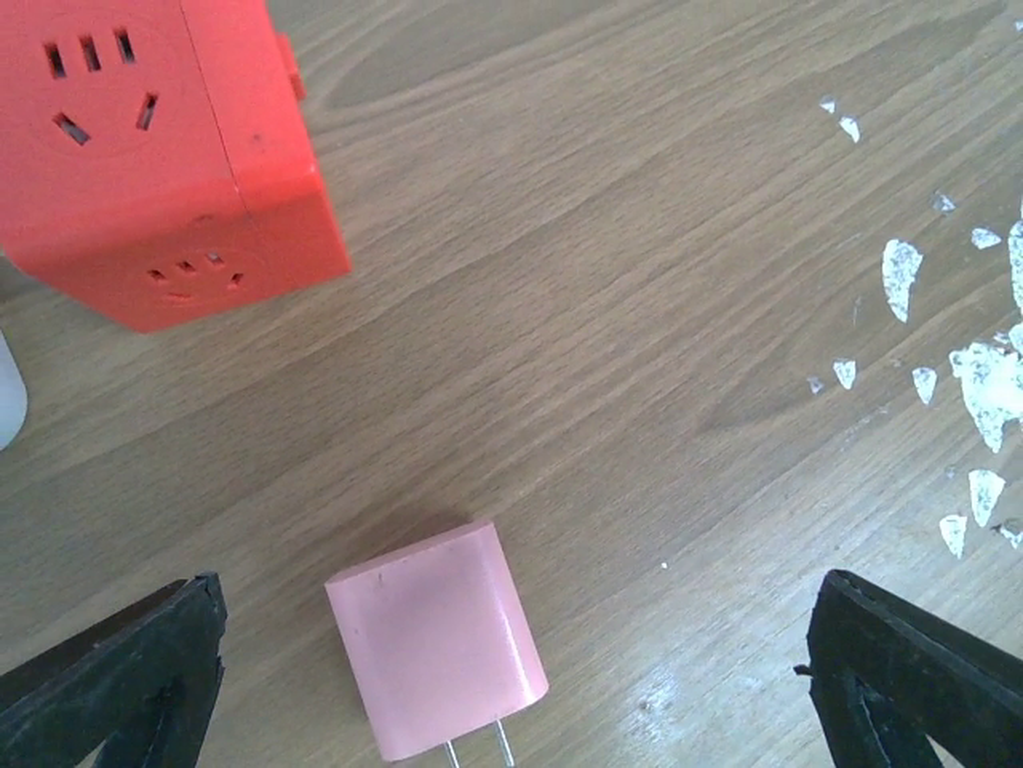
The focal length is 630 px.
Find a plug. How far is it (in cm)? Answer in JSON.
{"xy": [432, 620], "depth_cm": 14.1}
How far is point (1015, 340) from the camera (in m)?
0.203
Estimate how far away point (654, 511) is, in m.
0.179
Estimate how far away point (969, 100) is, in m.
0.216
